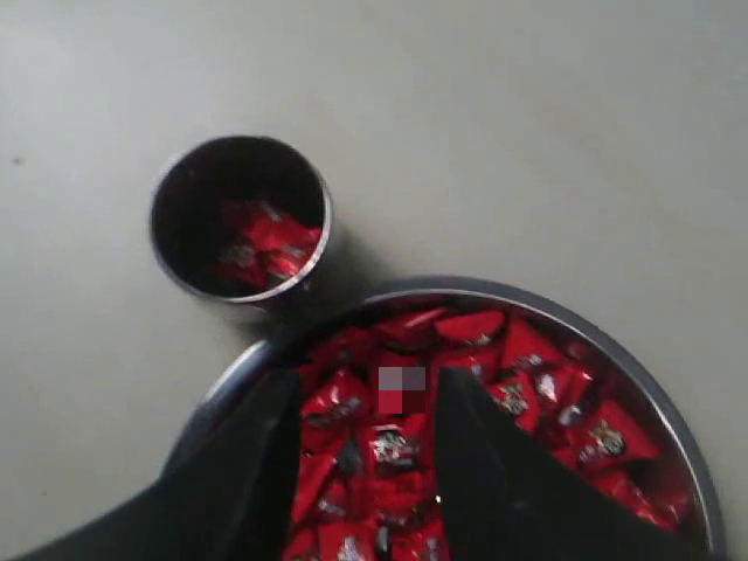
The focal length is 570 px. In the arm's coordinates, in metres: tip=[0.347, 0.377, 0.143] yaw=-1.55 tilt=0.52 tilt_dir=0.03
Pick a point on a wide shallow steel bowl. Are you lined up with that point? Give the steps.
Wide shallow steel bowl: pixel (681, 466)
Spot straight below the gripper: (366, 377)
Gap right in the image ≈ 0.132 m
Gap up in the image ≈ -0.035 m
Image right, in the arm's axes = (cos(yaw), sin(yaw)) = (cos(-1.55), sin(-1.55)) = (0.021, -1.000)
Image up, in the arm's axes = (-sin(yaw), cos(yaw)) = (1.000, 0.021)
Move = gap right × image right + gap up × image up = 0.132 × (0.021, -1.000) + (-0.035) × (1.000, 0.021) = (-0.032, -0.133) m
Goal = tip + move = (0.347, 0.377) + (-0.032, -0.133) = (0.315, 0.244) m
Distance to move = √((-0.032)² + (-0.133)²) = 0.137 m
Lined up (within 0.02 m)? 0.137 ≥ 0.02, so no
